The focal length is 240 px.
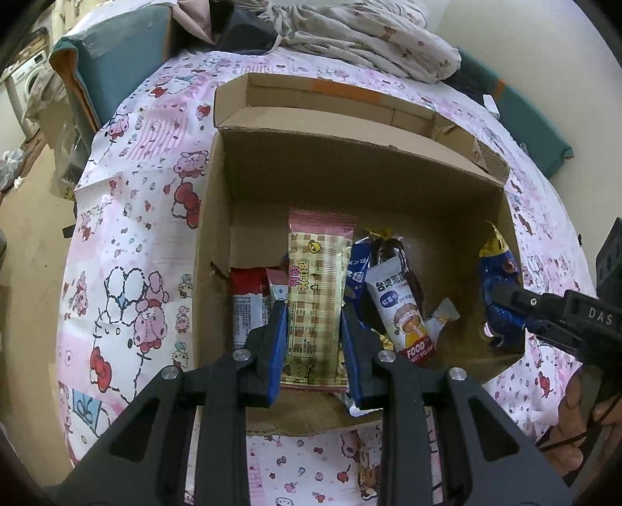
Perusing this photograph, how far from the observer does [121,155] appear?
0.848ft

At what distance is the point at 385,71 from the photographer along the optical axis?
0.663 m

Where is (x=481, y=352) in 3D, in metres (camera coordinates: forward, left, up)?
(0.202, -0.190, -0.115)

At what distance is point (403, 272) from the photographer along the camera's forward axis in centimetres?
21.3

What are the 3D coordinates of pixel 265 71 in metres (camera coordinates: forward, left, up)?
(0.473, 0.118, 0.450)

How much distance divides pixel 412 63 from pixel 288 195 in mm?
901

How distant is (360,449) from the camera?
0.552ft

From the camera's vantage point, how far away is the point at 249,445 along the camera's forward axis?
0.153m

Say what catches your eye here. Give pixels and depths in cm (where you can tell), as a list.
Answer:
- white rice-cracker packet (399, 311): 19.5 cm
- open cardboard box (349, 156): 16.9 cm
- long beige checked snack bar (316, 292): 11.5 cm
- teal cushion (117, 58)
- pink sheet (137, 233): 21.9 cm

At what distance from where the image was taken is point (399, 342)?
186 mm

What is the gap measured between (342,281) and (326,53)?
83.6 centimetres

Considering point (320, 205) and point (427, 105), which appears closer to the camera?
point (320, 205)

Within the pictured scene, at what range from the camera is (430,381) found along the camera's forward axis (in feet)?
0.219

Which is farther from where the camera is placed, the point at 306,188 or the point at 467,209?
the point at 467,209

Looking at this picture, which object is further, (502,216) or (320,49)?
(320,49)

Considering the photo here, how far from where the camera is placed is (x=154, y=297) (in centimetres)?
19.5

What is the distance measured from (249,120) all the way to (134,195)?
0.198 metres

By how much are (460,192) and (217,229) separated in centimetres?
22.9
